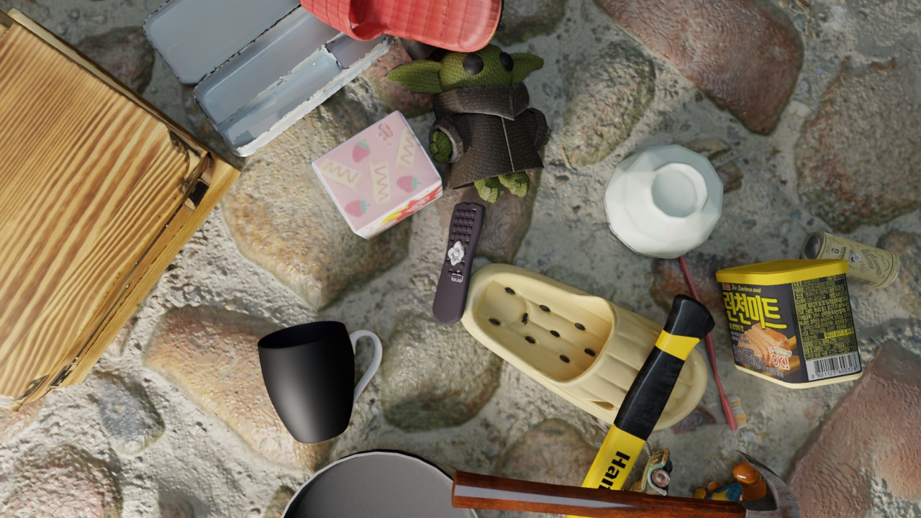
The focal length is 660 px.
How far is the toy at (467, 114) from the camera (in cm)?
63.4
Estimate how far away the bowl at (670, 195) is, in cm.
64.7
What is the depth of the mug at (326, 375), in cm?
64.0
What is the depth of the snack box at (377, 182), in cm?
63.4
